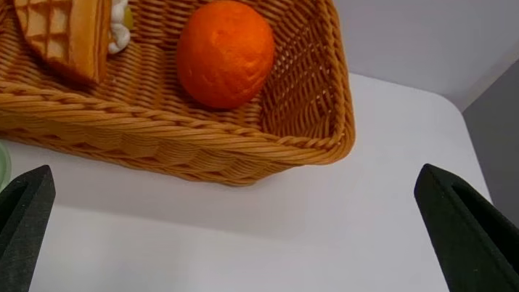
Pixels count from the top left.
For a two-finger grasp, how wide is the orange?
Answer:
2.7 in
